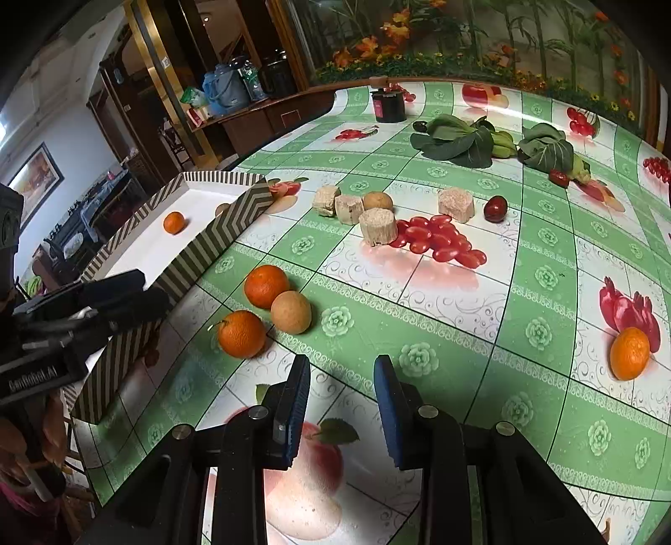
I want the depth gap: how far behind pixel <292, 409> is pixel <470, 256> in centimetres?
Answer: That's about 9.0 centimeters.
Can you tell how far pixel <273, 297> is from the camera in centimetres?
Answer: The depth is 17.1 centimeters.
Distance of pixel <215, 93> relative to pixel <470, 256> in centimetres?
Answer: ~171.5 centimeters
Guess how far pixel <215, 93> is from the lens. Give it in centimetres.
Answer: It's about 106.0 centimeters away.
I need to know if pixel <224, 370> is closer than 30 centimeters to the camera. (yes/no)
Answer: Yes
